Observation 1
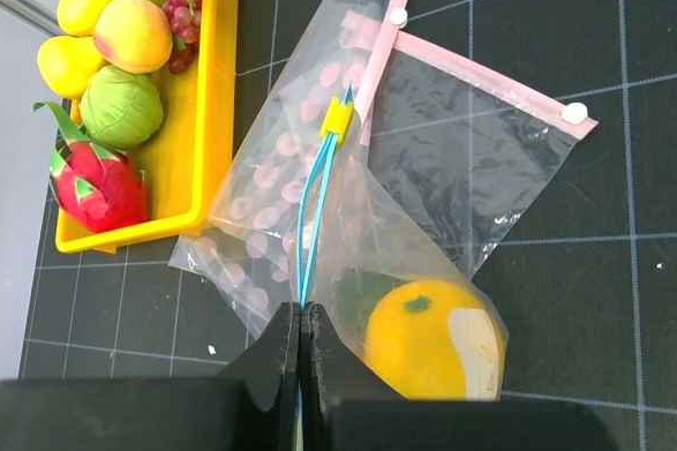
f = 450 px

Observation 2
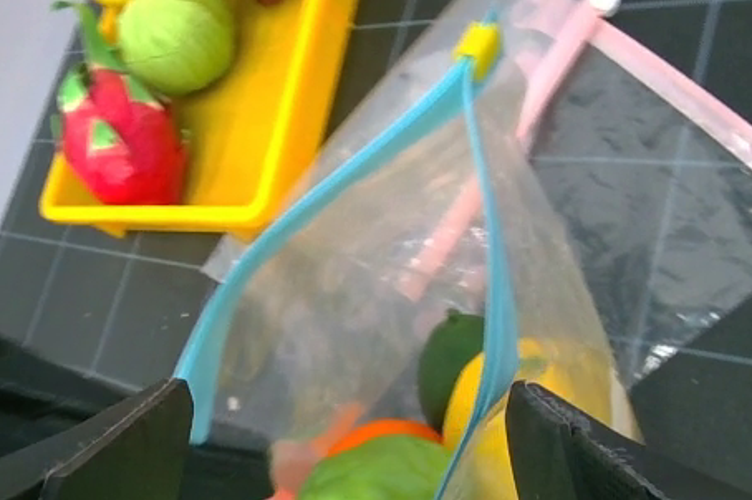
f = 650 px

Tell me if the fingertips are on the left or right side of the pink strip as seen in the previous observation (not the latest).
left
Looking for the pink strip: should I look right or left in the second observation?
right
